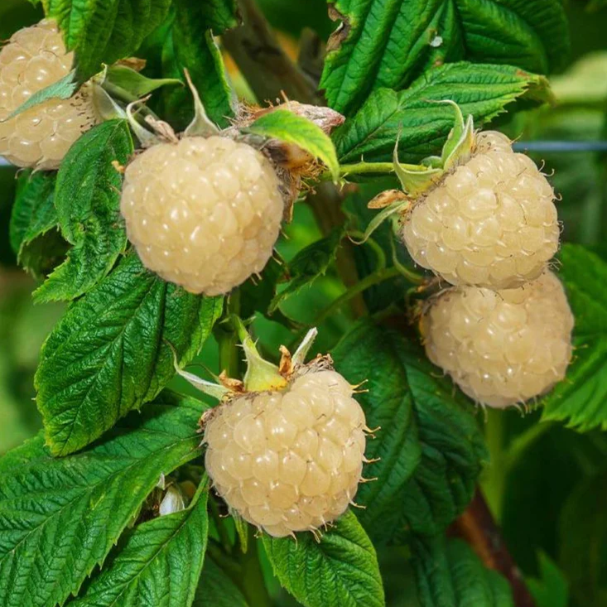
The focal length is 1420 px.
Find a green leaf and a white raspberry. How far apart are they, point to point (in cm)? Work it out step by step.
Green leaf: at (382, 415), depth ~ 20.9 cm
White raspberry: at (289, 453), depth ~ 17.0 cm
Difference in the image plane ~ 1.4 cm
Depth difference = 20.9 - 17.0 = 3.9 cm
Total distance = sqrt(difference in the image plane**2 + depth difference**2) = sqrt(1.4**2 + 3.9**2) = 4.1 cm
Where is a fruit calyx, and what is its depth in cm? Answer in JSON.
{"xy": [258, 368], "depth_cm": 17.6}
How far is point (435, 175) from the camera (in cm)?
17.7
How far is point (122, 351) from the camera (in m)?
0.180
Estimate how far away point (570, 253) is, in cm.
24.8
